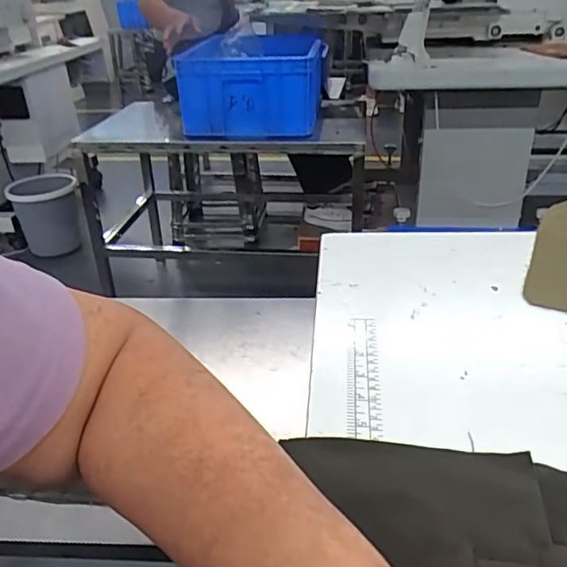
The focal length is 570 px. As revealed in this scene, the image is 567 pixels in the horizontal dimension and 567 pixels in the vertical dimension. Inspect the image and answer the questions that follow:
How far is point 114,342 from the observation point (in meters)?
0.320

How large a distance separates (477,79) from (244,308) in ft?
3.054

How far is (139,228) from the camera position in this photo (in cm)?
231.4

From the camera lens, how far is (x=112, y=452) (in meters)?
0.291

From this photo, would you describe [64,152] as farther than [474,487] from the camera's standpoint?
Yes

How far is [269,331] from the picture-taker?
939mm

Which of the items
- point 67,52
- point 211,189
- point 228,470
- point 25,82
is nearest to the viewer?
point 228,470

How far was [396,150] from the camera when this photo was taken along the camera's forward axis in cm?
278.4

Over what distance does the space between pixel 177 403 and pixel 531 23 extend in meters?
2.059

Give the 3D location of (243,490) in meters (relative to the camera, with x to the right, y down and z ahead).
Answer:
(-0.018, 0.091, 0.251)

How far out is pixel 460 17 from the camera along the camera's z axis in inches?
68.44

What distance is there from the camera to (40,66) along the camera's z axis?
2.185 meters

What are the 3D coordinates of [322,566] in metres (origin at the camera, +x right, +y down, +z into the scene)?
(0.015, 0.108, 0.217)

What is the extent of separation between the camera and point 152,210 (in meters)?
2.200

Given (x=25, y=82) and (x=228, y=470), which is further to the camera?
(x=25, y=82)

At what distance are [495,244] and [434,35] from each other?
1.461 m

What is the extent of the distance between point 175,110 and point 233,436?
1966 millimetres

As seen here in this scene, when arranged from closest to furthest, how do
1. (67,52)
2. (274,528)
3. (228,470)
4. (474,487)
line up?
(274,528)
(228,470)
(474,487)
(67,52)

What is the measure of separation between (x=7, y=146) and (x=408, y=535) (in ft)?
7.828

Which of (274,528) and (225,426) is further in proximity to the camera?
(225,426)

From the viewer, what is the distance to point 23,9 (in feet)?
7.158

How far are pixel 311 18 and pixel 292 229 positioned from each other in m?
0.977

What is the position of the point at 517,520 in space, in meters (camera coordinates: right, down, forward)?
(0.118, 0.120, 0.288)
